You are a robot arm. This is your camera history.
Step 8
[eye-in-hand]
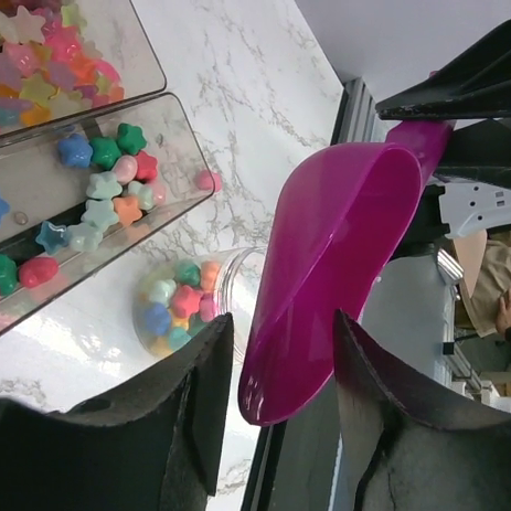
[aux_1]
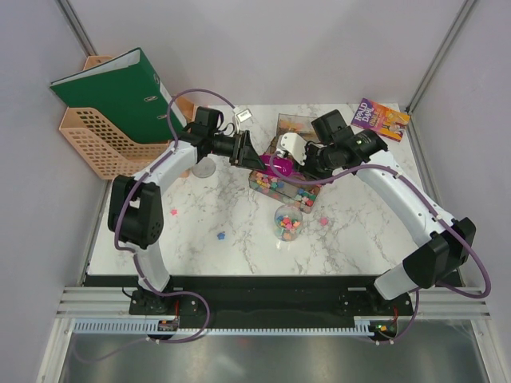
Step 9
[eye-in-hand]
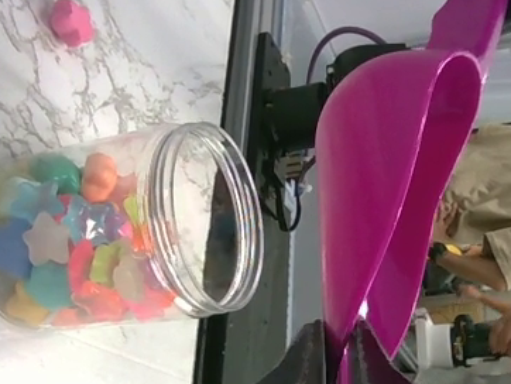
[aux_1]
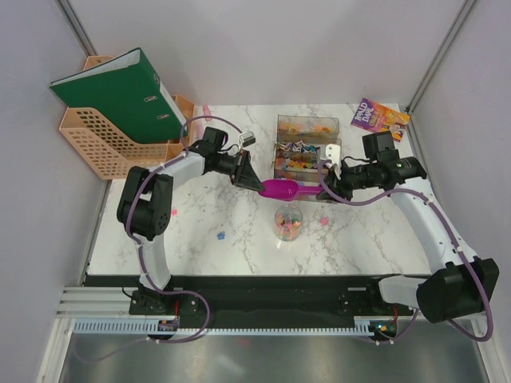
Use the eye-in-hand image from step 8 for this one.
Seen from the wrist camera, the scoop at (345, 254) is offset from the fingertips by 3 centimeters to the right.
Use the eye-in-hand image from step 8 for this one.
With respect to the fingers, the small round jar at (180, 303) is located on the left.
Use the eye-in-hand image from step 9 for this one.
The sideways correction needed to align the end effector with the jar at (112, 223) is 9 centimeters to the left.
